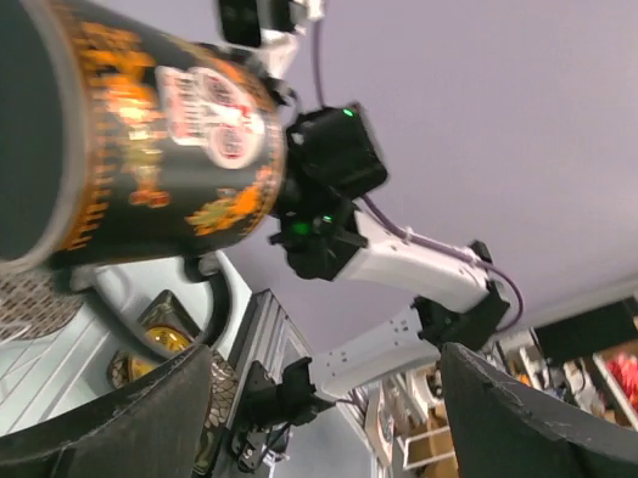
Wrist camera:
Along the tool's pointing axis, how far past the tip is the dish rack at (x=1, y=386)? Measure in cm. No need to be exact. About 12 cm.
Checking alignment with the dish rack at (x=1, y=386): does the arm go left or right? Left, that's it.
